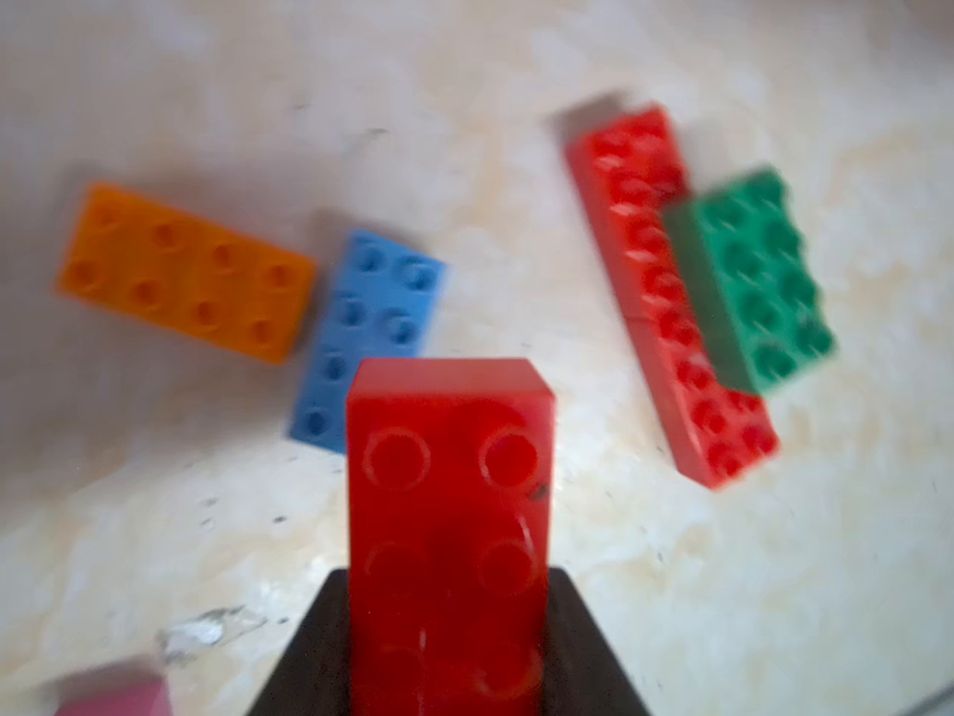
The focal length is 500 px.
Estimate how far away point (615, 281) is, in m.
0.185
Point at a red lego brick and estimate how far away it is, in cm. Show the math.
Position in the image: (448, 423)
Edges: (351, 563), (546, 563)
Size in pixels = 546 - 351 = 195 px
True size ≈ 2.8 cm
Distance = focal length * true size / size in pixels = 500 * 2.8 / 195 = 7.2 cm
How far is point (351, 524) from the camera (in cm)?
7.2
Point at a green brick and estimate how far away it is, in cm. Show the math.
Position in the image: (737, 246)
Edges: (719, 189), (782, 381)
Size in pixels = sqrt((782 - 719)^2 + (381 - 189)^2) = 202 px
True size ≈ 6.0 cm
Distance = focal length * true size / size in pixels = 500 * 6.0 / 202 = 14.9 cm
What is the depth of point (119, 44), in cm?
15.5
